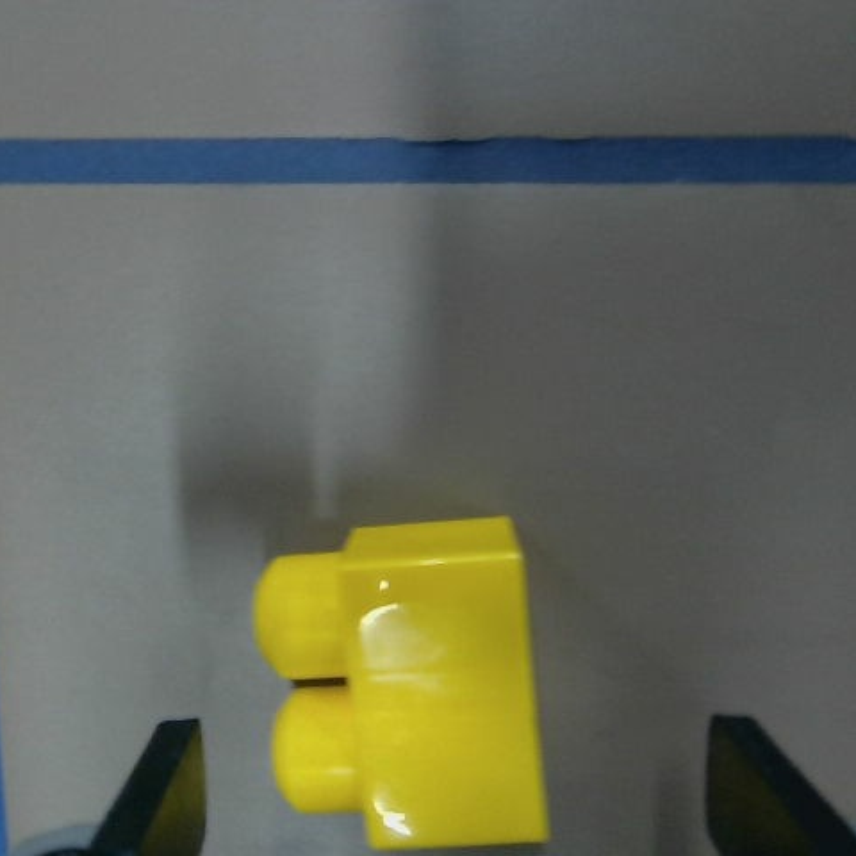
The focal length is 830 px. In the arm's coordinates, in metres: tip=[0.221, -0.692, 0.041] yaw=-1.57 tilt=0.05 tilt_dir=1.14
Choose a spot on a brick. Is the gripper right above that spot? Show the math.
Brick: at (419, 687)
Where the gripper would land: (458, 714)
Gap right in the image ~ -0.007 m
Gap up in the image ~ 0.007 m
Image right, in the arm's axes = (cos(yaw), sin(yaw)) = (cos(-1.57), sin(-1.57)) = (0.001, -1.000)
Image up, in the arm's axes = (-sin(yaw), cos(yaw)) = (1.000, 0.001)
Move = gap right * image right + gap up * image up = -0.007 * (0.001, -1.000) + 0.007 * (1.000, 0.001) = (0.007, 0.007) m
New position = tip + move = (0.221, -0.692) + (0.007, 0.007) = (0.228, -0.685) m
Length of the move = sqrt(0.007**2 + 0.007**2) = 0.010 m
Lined up (within 0.02 m)? 0.010 < 0.02, so yes
